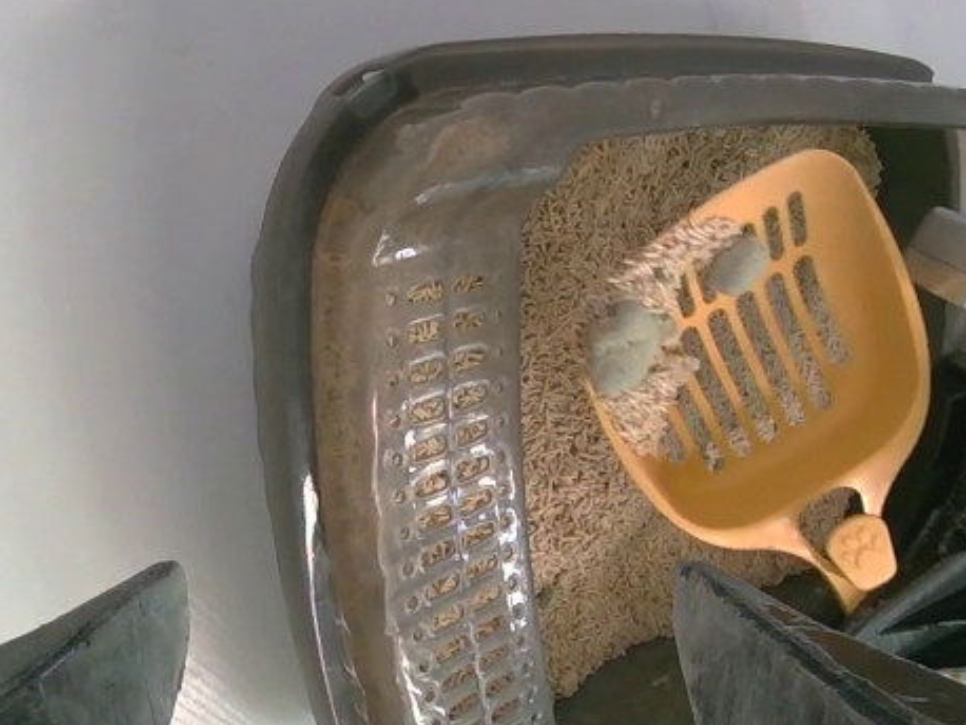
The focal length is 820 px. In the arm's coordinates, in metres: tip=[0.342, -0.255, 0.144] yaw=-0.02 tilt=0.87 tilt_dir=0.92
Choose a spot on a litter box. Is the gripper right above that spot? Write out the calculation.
Litter box: at (418, 167)
Going straight down, the gripper lands at: (254, 500)
Gap right in the image ≈ 0.031 m
Gap up in the image ≈ 0.080 m
Image right, in the arm's axes = (cos(yaw), sin(yaw)) = (cos(-0.02), sin(-0.02)) = (1.000, -0.020)
Image up, in the arm's axes = (-sin(yaw), cos(yaw)) = (0.020, 1.000)
Move = gap right * image right + gap up * image up = 0.031 * (1.000, -0.020) + 0.080 * (0.020, 1.000) = (0.033, 0.079) m
Goal = tip + move = (0.342, -0.255) + (0.033, 0.079) = (0.375, -0.176) m
Distance to move = sqrt(0.033^2 + 0.079^2) = 0.086 m
Lined up (within 0.02 m)? 0.086 >= 0.02, so no
